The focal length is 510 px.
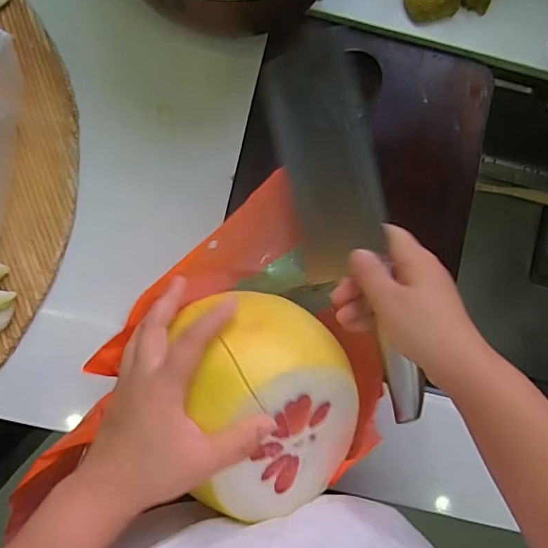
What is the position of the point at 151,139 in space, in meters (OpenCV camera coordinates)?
(-0.131, -0.143, 0.546)

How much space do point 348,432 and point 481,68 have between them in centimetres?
40.6

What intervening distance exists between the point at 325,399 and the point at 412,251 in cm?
12.0

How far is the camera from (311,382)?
35.2 centimetres

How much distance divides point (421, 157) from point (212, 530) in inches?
15.76

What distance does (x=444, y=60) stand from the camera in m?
0.547

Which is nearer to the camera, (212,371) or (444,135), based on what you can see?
(212,371)

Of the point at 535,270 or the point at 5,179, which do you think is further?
the point at 535,270

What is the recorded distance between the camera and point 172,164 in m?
0.547

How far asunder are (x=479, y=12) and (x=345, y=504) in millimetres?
503

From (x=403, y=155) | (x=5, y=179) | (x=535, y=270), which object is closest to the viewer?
(x=5, y=179)

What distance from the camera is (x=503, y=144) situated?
2.597ft

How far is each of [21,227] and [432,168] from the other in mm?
409

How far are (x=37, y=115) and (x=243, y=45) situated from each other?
0.214 m

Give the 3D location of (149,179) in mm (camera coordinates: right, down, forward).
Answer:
(-135, -102, 553)

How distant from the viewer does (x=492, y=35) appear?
549 millimetres

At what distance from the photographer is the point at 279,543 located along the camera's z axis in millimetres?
313

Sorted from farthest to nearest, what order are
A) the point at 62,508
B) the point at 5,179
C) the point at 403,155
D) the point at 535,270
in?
the point at 535,270
the point at 403,155
the point at 5,179
the point at 62,508

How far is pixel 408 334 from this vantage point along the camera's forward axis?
1.152ft

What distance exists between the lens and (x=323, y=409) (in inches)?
14.35

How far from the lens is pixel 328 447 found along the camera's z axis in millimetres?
385

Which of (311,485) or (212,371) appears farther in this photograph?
(311,485)

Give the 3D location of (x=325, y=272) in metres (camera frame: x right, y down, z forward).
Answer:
(0.041, -0.001, 0.413)
